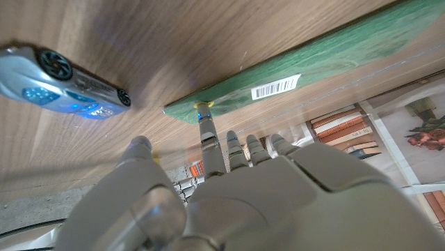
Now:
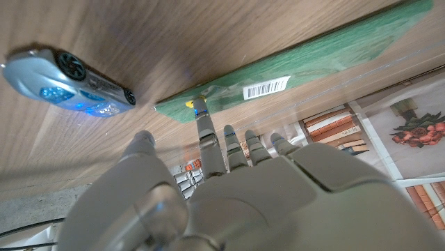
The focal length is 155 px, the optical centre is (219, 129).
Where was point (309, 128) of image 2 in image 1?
[316, 129]
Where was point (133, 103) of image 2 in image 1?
[128, 104]
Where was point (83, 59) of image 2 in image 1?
[69, 58]
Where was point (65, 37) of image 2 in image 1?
[46, 34]
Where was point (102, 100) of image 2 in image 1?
[92, 101]
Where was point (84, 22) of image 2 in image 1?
[65, 16]
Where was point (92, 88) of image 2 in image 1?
[79, 89]
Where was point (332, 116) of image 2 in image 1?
[341, 117]
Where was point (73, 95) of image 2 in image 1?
[59, 97]
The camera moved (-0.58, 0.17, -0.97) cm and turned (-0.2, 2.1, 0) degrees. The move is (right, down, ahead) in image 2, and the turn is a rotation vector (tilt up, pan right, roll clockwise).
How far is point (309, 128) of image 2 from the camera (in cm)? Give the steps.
Match in image 1: (316, 129)
Lens distortion: small
Corrected for the turn = (316, 129) rotated by (0.2, -2.1, 0) degrees = (308, 128)
Parallax in x = 308 - 309 = -1 px, too small to triangulate
Estimated depth ~ 54.9 cm
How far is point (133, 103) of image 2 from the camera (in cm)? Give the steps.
Match in image 1: (128, 104)
Lens distortion: small
Corrected for the turn = (128, 104) rotated by (0.2, -2.1, 0) degrees = (120, 103)
Parallax in x = 120 - 133 = -13 px
Pixels from centre = 120 - 219 = -99 px
Depth = (focal length * move right - pixels from centre * move ahead) / parallax = (155 * (-0.58) - (-99) * (-0.97)) / (-13) = (-89.9 - 96.03) / (-13) = -185.93 / (-13) = 14.3 cm
